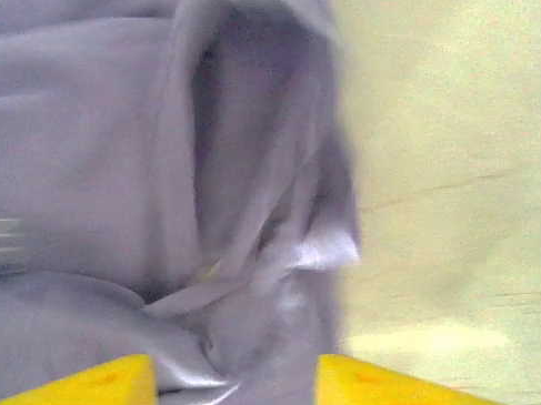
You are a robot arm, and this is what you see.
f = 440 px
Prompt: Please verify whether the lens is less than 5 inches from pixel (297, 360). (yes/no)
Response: No.

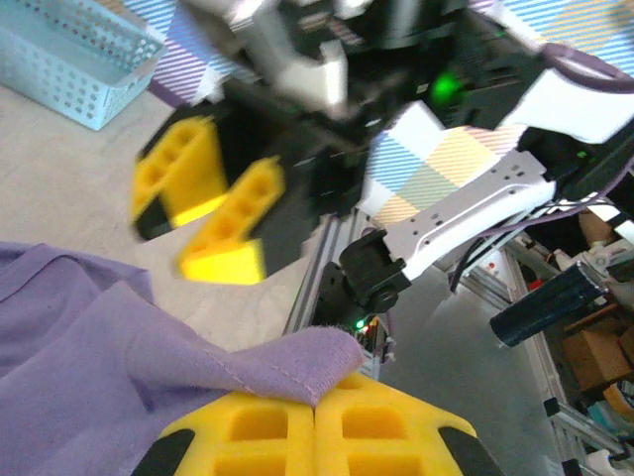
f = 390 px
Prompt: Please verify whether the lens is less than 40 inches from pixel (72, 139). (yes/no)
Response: Yes.

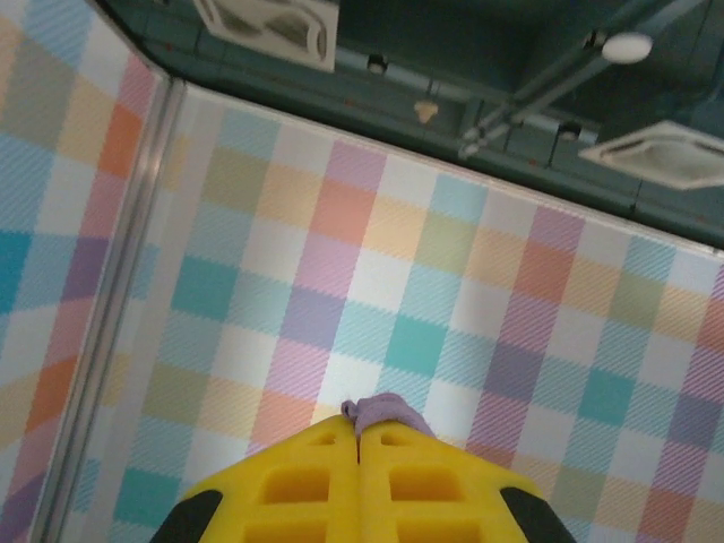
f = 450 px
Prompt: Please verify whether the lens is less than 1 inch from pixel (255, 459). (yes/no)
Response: No.

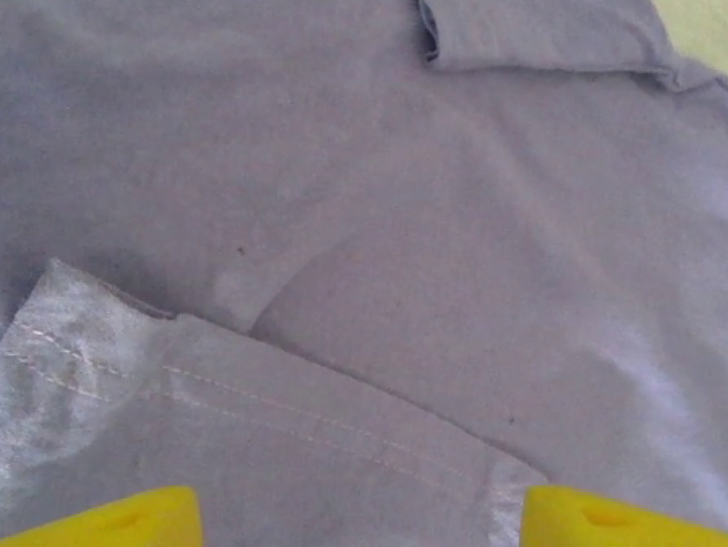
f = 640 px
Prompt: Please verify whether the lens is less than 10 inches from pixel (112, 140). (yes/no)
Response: Yes.

